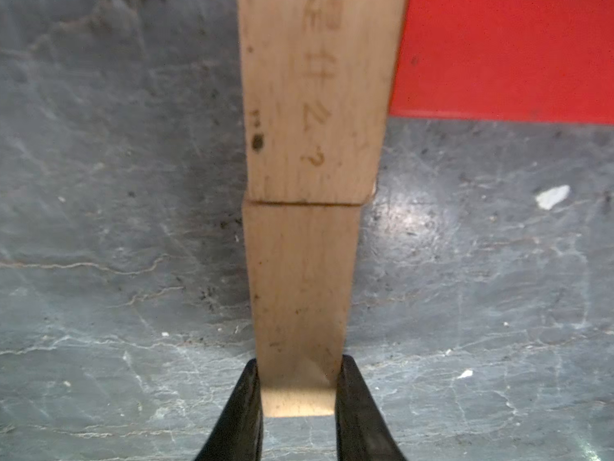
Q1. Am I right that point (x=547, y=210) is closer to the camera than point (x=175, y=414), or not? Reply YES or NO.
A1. YES.

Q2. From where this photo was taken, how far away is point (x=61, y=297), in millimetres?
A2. 84 mm, roughly.

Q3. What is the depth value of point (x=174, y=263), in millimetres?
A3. The depth is 79 mm.

